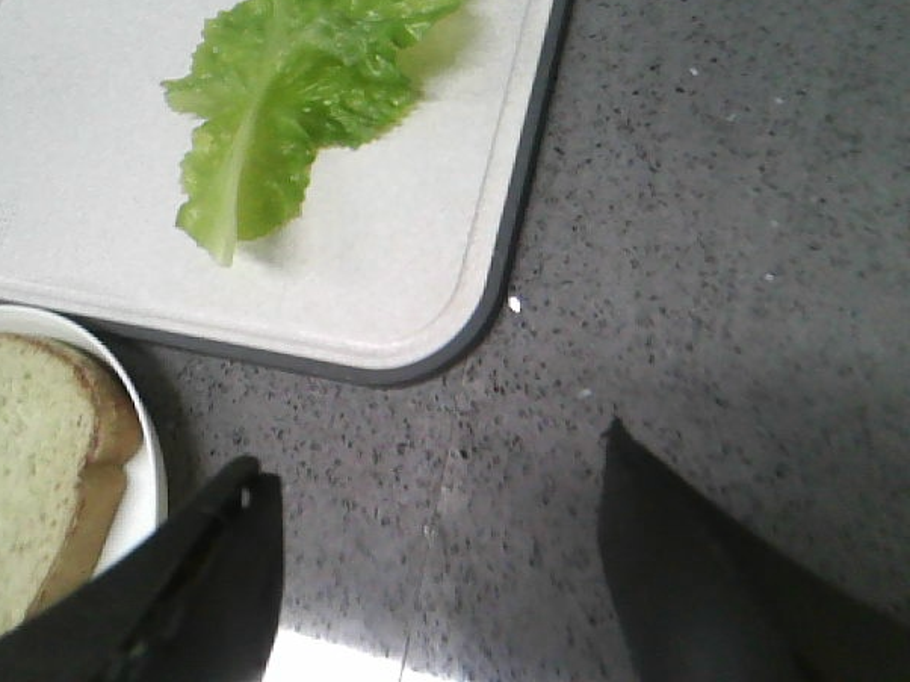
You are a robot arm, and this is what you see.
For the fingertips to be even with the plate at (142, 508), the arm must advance 126 mm.
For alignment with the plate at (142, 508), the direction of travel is left.
